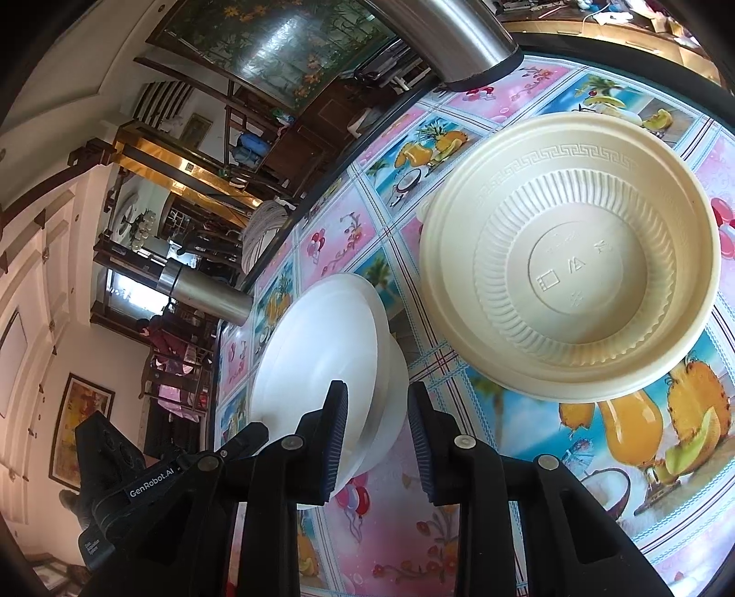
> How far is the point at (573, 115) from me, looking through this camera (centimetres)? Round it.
9 centimetres
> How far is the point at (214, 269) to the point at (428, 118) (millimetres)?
5166 millimetres
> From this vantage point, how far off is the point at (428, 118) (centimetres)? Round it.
29 centimetres
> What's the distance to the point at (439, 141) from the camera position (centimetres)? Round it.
26 centimetres
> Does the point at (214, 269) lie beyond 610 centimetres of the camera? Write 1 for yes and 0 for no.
0
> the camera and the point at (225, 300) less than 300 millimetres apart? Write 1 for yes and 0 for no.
0
